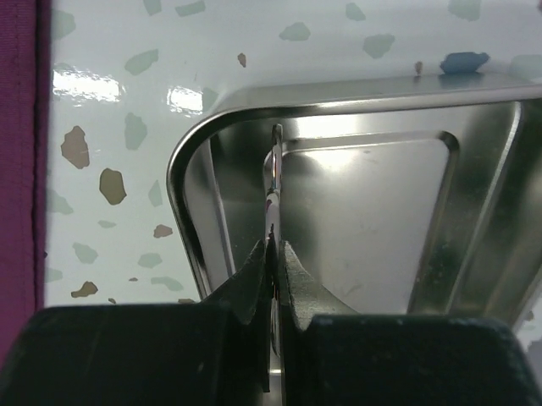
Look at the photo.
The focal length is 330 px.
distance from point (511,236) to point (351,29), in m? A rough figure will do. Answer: 0.14 m
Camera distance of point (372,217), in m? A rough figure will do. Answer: 0.18 m
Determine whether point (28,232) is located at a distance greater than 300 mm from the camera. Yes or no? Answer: No
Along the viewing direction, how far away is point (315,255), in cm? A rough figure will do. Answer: 19 cm
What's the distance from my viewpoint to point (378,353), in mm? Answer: 31 mm
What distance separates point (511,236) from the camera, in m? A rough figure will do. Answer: 0.18 m
